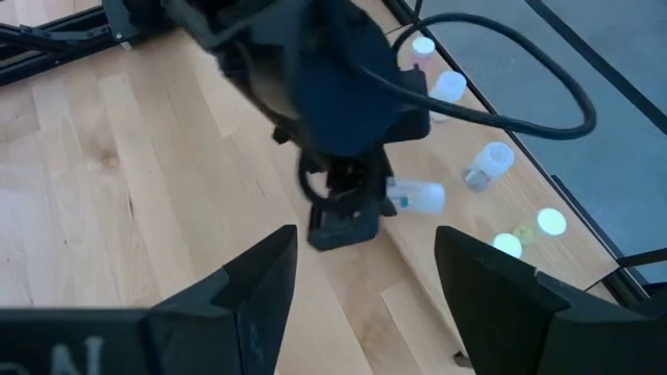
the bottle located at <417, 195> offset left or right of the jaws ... 3.0in to the right
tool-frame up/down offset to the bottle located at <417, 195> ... 2.9in down
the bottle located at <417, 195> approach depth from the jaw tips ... 8.5in
